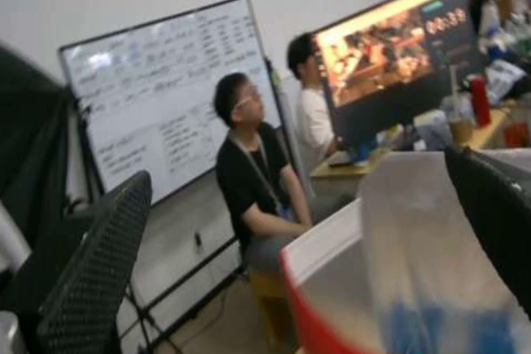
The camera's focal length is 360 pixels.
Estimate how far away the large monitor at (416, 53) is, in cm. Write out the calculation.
Real size ≈ 59.5 cm
Endpoints: (325, 91), (473, 30)
Apparent size = √((473 - 325)² + (91 - 30)²) = 160 px
Distance from the camera = focal length × real size / apparent size = 360 × 59.5 / 160 = 133.9 cm
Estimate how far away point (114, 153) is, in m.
2.222
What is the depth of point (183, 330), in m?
2.496
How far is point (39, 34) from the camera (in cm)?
210.0
